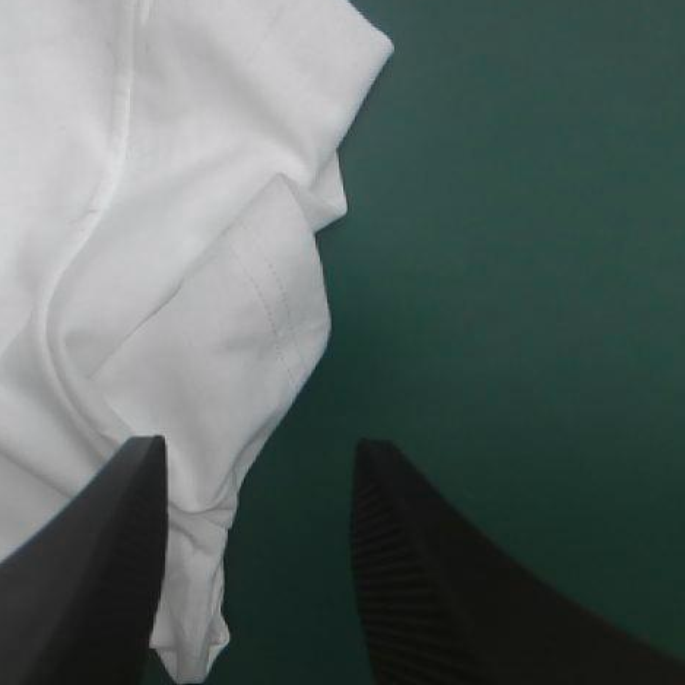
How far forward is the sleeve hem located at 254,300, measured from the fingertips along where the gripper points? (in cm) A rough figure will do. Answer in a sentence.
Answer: Looking down the gripper's axis, the fingertips are behind the sleeve hem located at 254,300 by 9 cm.
